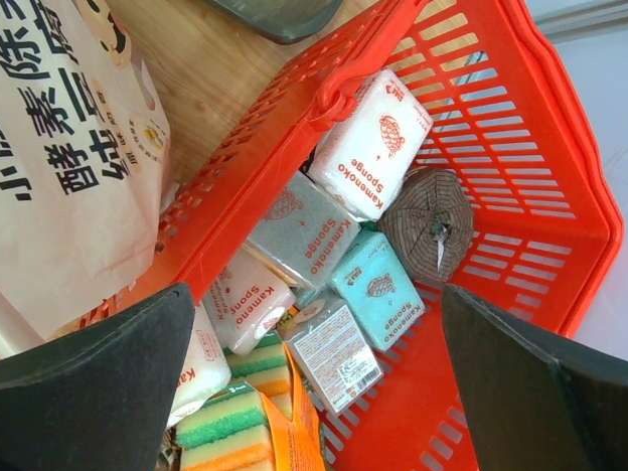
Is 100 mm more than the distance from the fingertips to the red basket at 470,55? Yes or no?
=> no
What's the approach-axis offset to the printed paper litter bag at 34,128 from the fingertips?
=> Approximately 7 cm.
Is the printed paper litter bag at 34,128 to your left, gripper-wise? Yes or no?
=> yes
